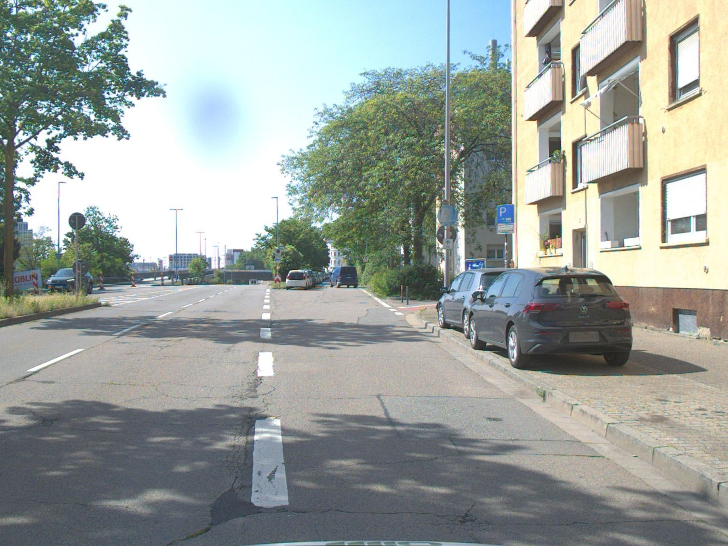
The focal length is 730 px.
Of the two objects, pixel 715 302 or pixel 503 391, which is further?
pixel 715 302

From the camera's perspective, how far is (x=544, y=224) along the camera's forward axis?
83.1 feet

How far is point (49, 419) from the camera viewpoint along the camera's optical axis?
24.4 ft

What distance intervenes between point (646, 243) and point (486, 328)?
5.97m

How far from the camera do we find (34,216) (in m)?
63.2

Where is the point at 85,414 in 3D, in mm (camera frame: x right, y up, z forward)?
(-2940, -1421, 7682)

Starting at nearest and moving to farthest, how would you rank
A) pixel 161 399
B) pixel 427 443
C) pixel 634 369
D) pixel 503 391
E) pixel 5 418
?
pixel 427 443
pixel 5 418
pixel 161 399
pixel 503 391
pixel 634 369

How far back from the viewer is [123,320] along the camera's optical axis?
21.4 meters

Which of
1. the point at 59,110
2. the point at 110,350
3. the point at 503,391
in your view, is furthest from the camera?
the point at 59,110

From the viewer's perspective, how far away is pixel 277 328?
18875 mm

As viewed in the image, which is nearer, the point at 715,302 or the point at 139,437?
the point at 139,437

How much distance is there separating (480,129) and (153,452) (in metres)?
37.7

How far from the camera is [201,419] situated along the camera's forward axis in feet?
24.8

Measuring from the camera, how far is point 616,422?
726cm

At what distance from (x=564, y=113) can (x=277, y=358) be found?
13.9 m

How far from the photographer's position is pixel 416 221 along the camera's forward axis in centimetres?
4410

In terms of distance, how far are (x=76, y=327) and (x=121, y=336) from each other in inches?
110

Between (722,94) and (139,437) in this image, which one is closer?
(139,437)

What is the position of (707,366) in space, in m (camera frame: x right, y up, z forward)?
(4.92, -1.27, 10.69)

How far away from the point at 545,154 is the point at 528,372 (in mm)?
16226

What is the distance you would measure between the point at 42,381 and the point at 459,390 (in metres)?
5.64

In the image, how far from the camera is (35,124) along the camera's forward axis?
73.3ft

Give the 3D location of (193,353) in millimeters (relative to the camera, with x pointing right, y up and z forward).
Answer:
(-3095, -1387, 13265)
